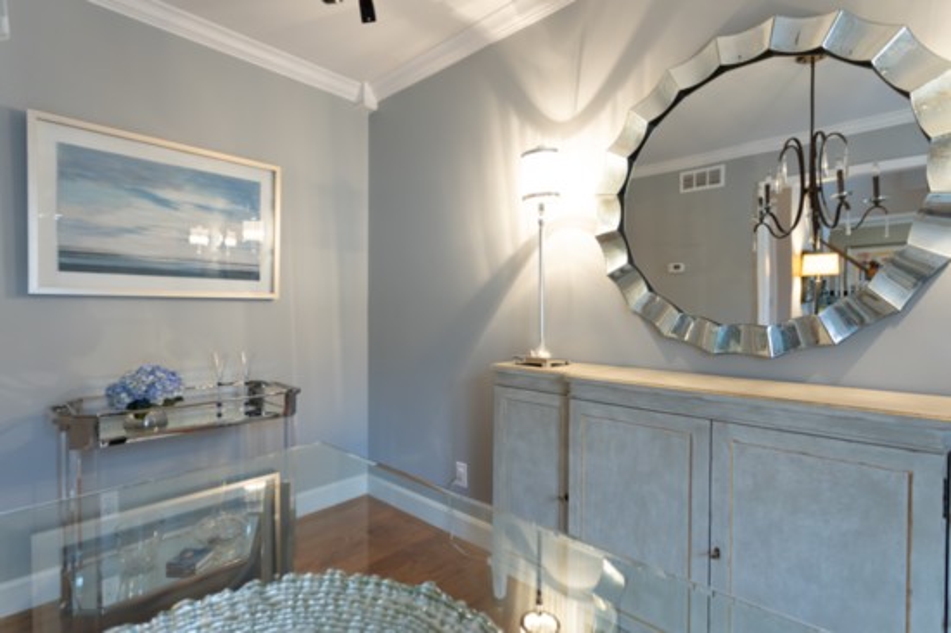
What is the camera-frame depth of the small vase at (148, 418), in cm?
199.1
